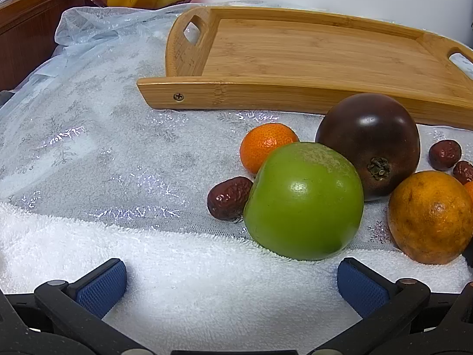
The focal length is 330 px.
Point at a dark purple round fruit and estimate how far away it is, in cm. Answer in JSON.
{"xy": [369, 129], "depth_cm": 16.2}
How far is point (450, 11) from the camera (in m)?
0.613
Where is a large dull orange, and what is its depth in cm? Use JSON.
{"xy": [430, 207], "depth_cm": 13.9}
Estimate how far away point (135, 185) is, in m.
0.197
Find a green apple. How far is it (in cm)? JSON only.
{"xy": [304, 207], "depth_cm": 13.3}
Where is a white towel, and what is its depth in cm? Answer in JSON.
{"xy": [198, 292], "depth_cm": 13.9}
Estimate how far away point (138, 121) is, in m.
0.243
